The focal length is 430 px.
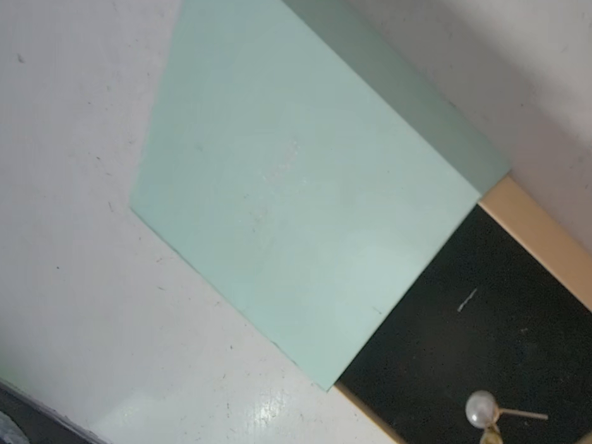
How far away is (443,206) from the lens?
102 mm

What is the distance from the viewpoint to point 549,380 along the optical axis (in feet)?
0.381

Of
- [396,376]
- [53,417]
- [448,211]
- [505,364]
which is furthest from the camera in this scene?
[53,417]

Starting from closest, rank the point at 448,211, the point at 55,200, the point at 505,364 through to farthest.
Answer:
1. the point at 448,211
2. the point at 505,364
3. the point at 55,200

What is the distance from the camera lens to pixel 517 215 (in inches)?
4.08

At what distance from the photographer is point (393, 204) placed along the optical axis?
111mm

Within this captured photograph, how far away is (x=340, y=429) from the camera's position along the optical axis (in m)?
0.200

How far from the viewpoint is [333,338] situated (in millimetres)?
137

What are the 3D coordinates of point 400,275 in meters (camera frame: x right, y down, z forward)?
(0.029, 0.014, 0.115)

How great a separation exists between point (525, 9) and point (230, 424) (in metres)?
0.231

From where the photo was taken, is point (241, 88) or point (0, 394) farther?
point (0, 394)

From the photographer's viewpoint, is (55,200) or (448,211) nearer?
(448,211)

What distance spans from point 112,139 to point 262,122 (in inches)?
4.33

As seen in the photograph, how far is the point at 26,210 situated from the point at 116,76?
4.40 inches

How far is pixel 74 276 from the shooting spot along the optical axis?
10.86 inches

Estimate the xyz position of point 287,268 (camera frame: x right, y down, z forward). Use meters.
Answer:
(-0.001, 0.014, 0.139)

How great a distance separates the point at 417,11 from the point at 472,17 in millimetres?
16

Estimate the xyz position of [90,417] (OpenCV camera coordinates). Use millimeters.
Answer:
(-128, 122, 329)

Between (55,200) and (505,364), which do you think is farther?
(55,200)

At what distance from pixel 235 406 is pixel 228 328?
0.154 feet

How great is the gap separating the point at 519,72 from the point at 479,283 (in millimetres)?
60

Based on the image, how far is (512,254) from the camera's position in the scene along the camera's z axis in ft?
0.372

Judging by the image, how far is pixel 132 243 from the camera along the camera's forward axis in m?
0.236
